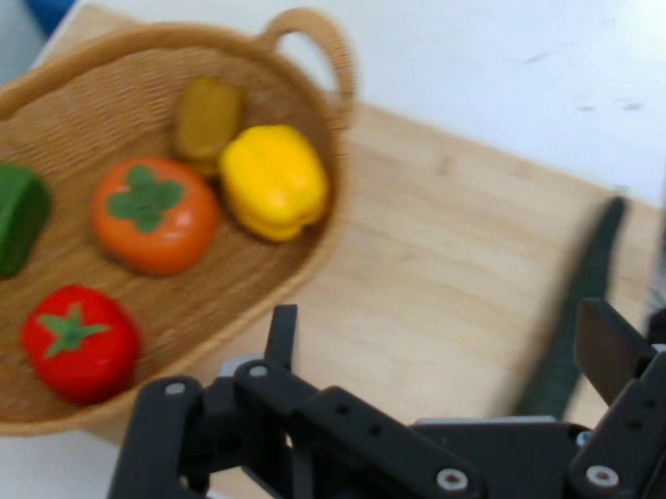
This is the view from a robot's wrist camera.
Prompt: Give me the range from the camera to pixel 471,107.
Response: 58.9 cm

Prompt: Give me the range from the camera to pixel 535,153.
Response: 57.2 cm

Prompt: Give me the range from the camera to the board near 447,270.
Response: 51.9 cm

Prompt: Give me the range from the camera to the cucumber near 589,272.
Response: 50.8 cm

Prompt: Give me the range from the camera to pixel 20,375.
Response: 45.2 cm

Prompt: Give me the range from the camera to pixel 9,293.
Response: 48.9 cm

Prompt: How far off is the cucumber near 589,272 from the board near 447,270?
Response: 11.1 cm

